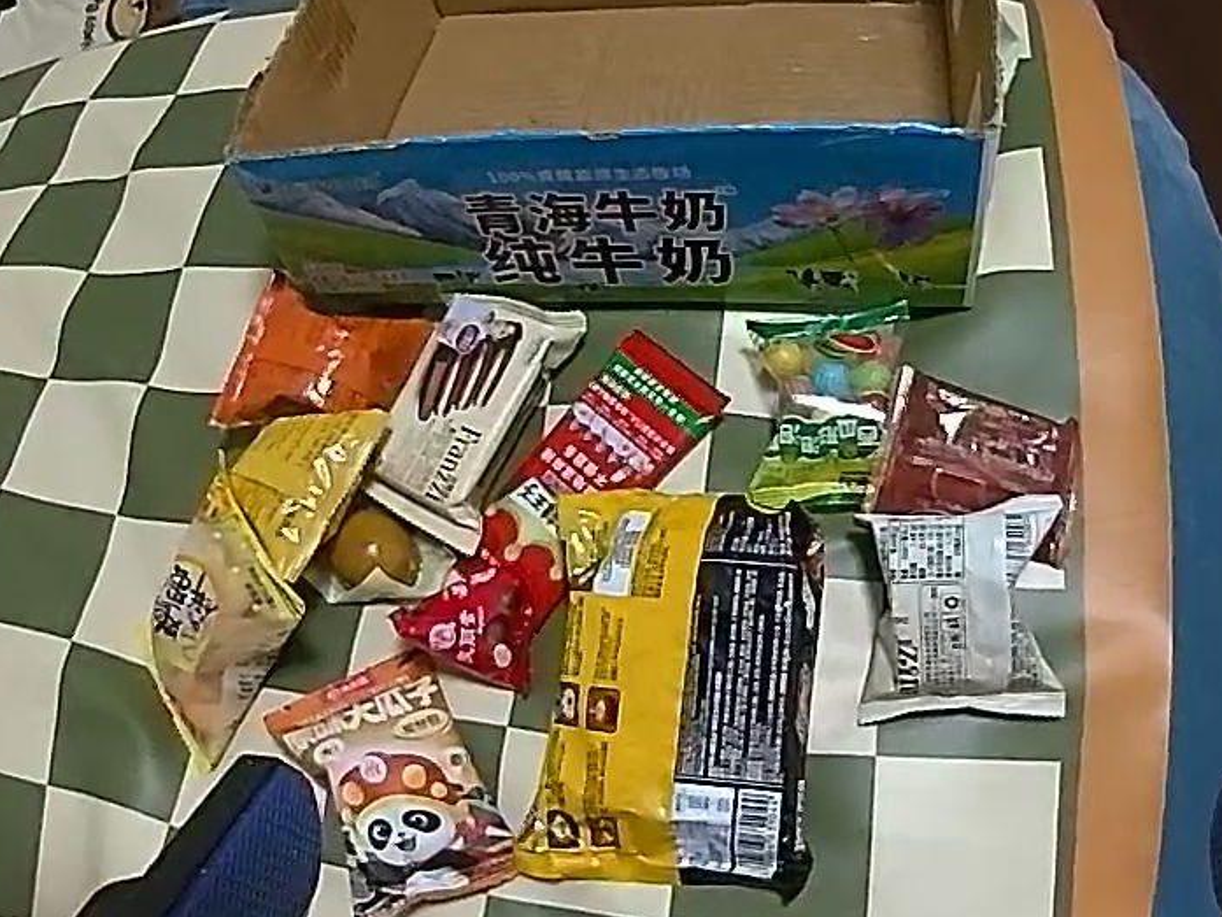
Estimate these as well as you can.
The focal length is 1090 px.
To push the panda packet seen at x=423, y=837 out of the shot without it ever being centred, should the camera turn left or right? right
If this image were mirrored left-to-right, would the panda packet seen at x=423, y=837 then be to the right or left of the yellow packet seen at x=677, y=749? right
